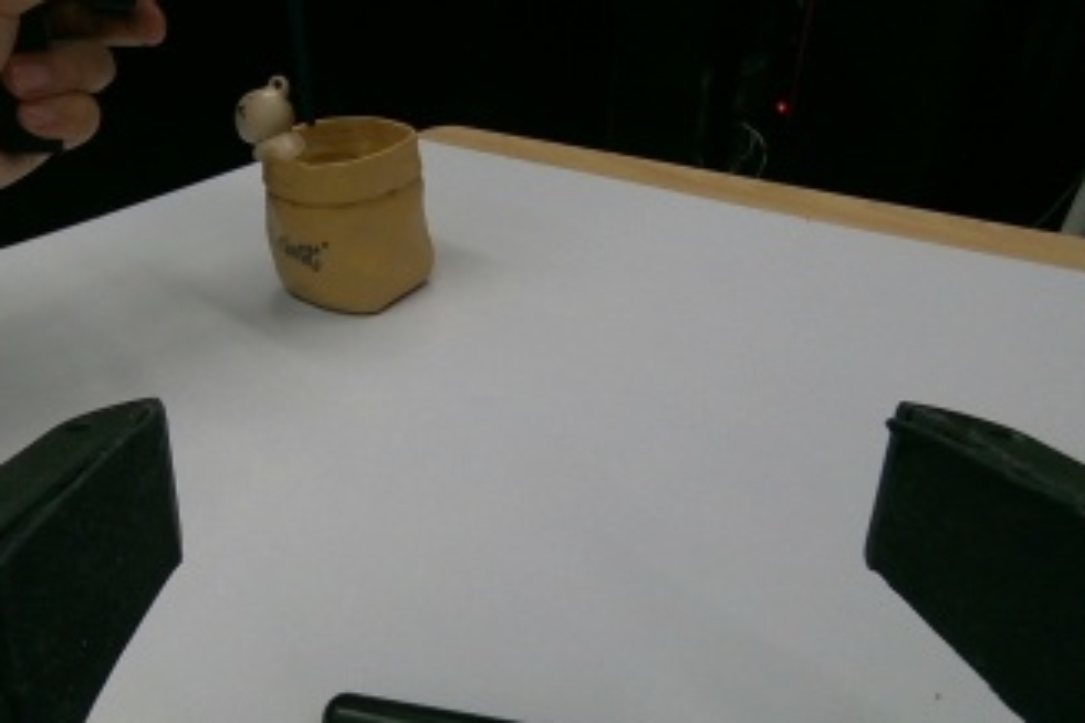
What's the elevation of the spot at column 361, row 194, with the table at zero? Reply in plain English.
Its height is 0.058 meters.
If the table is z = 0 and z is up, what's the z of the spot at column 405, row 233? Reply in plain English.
It's 0.034 meters up.
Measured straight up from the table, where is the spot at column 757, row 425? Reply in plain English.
It's 0.000 meters up.
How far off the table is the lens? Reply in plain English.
It's 0.167 meters up.
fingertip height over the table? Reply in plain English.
The drop is 0.096 meters.
